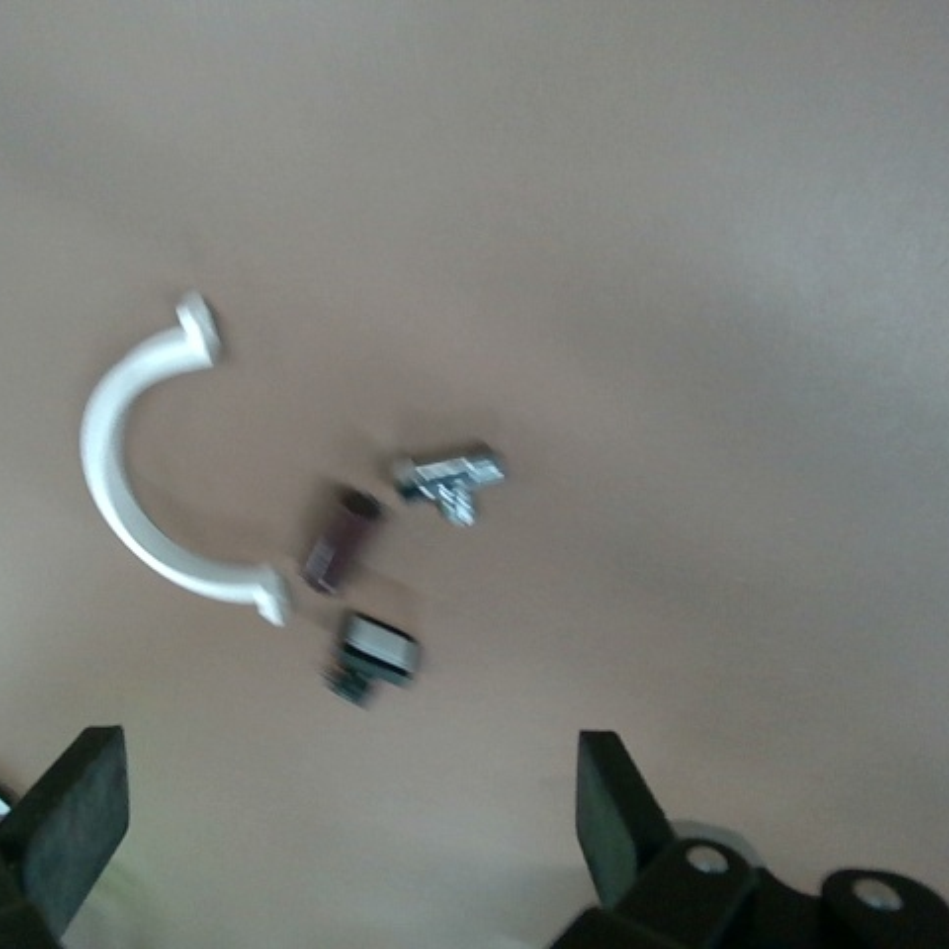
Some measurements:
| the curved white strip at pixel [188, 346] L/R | left |
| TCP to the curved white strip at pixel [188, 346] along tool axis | 25.7 centimetres |
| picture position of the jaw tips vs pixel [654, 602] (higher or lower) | lower |
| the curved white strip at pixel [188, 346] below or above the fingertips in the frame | above |
